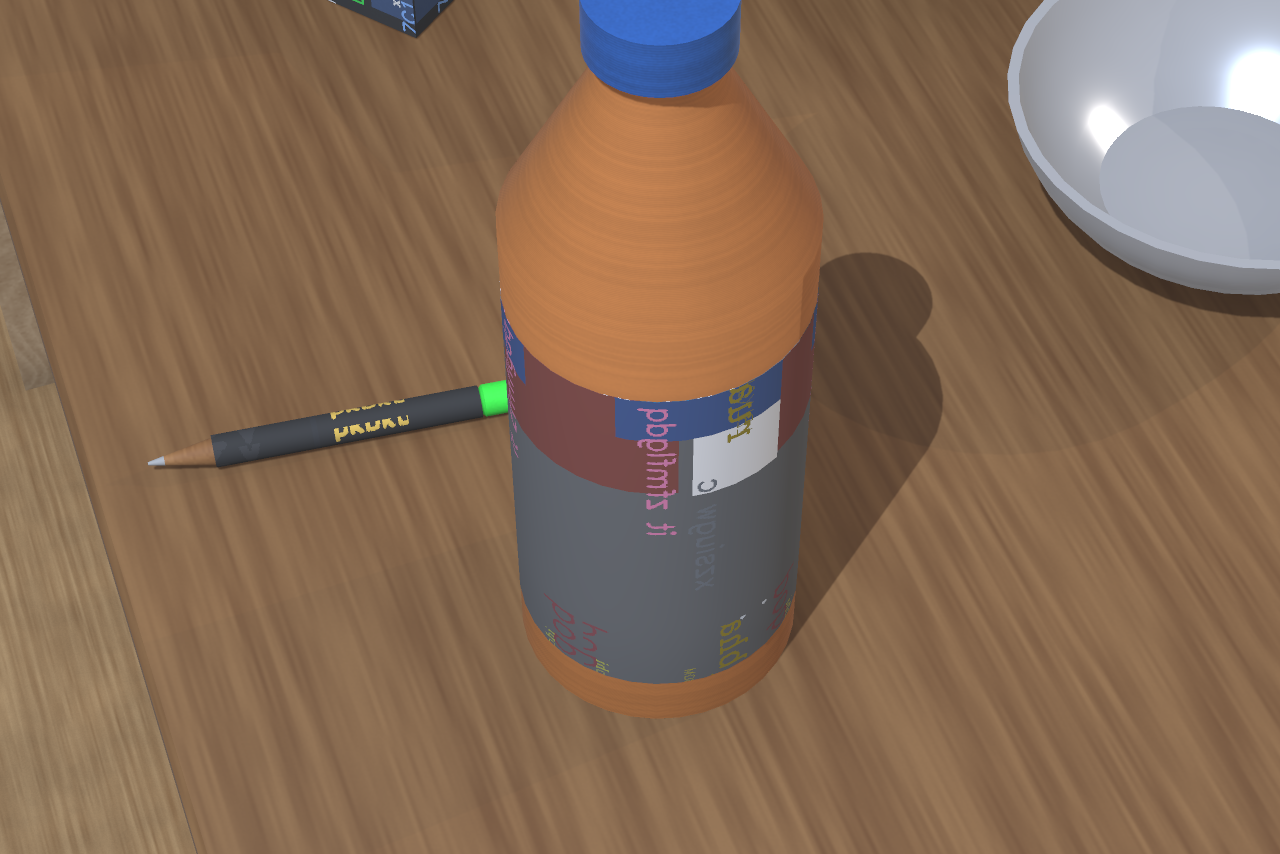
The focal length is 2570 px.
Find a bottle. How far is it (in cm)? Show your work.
Location: (659, 365)
Edges: (505, 359), (812, 359)
Span in pixels = 812 - 505 = 307 px
Real span ≈ 6.4 cm
Distance = focal length × real span / span in pixels = 2570 × 6.4 / 307 = 53.6 cm
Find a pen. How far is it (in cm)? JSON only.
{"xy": [343, 427], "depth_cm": 65.2}
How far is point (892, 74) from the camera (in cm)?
74.3
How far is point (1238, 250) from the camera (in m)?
0.693
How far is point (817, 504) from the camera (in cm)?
64.5
